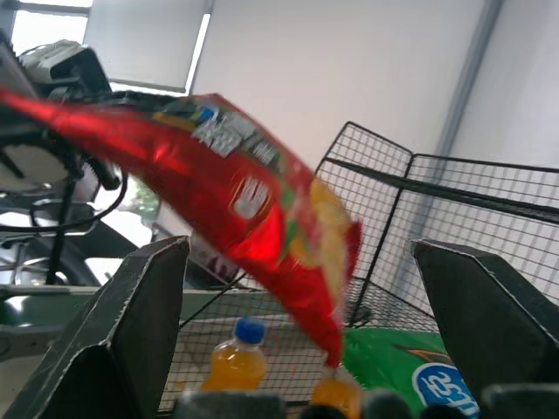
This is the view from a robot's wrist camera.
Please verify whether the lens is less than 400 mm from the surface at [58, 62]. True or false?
True
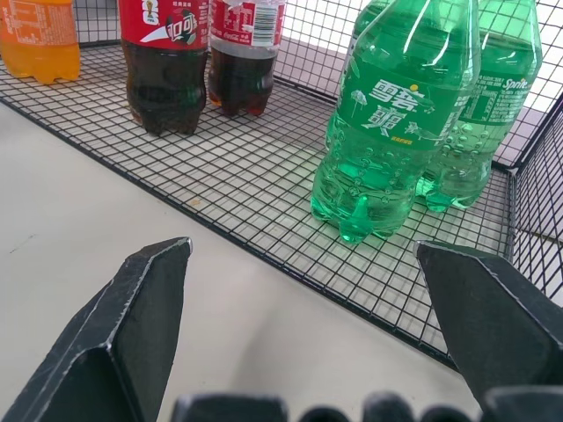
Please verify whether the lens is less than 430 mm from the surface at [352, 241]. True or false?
True
